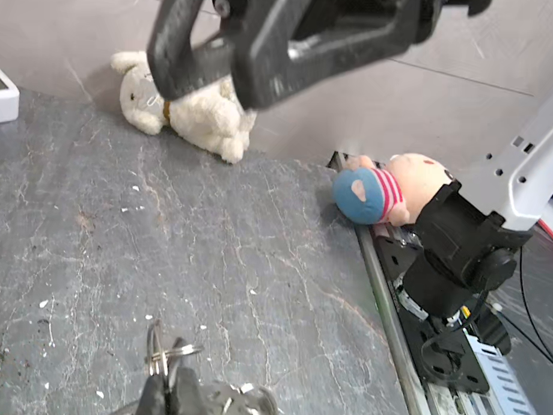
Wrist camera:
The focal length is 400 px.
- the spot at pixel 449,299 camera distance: 20.3 in
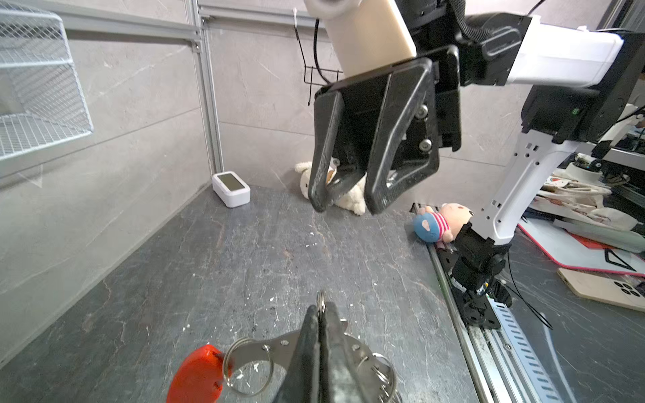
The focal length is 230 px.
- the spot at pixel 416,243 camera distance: 25.0 in
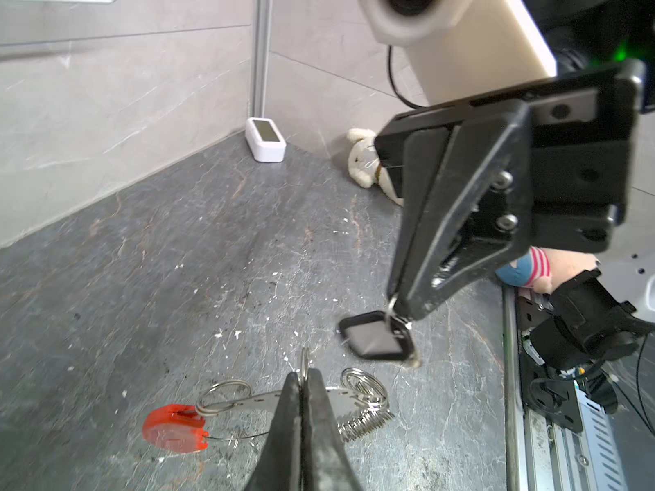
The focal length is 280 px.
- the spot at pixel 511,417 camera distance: 15.6 in
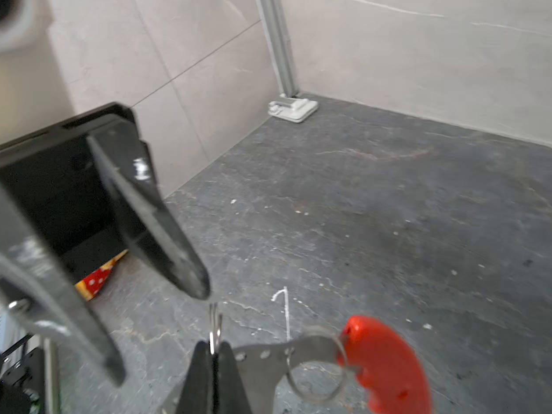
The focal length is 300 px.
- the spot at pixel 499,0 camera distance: 16.6 in
